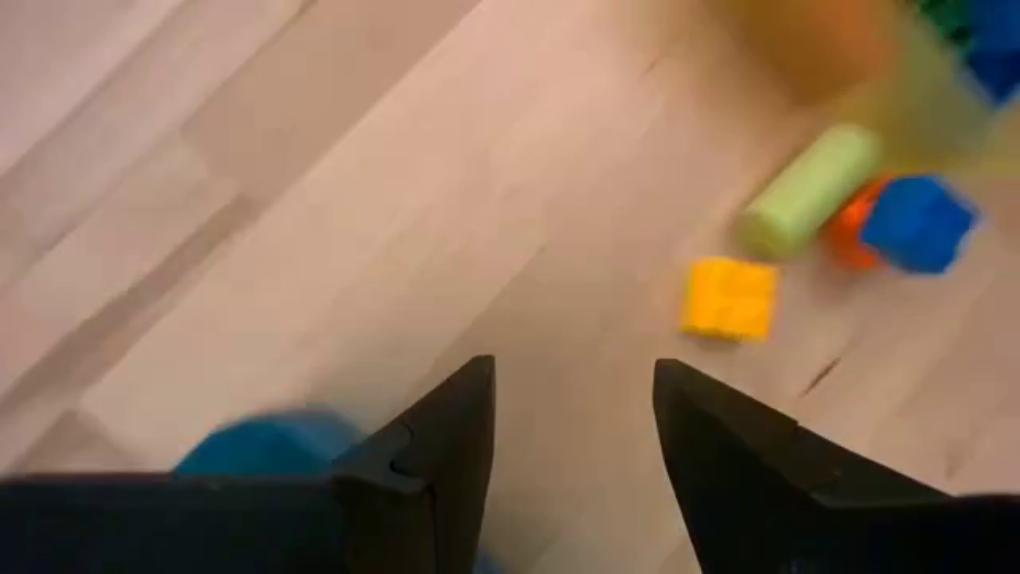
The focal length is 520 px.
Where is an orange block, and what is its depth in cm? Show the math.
Position in the image: (732, 298)
Endpoints: (723, 338), (736, 258)
Apparent size = √((736 − 723)² + (338 − 258)²) = 81 px
Actual size ≈ 3.5 cm
Distance = focal length × actual size / apparent size = 520 × 3.5 / 81 = 22.5 cm
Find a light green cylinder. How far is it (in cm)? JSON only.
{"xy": [812, 190], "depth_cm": 22.0}
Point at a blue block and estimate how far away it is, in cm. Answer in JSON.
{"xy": [923, 220], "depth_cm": 21.1}
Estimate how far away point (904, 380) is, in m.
0.259
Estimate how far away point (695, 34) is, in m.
0.241
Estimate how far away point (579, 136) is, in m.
0.233
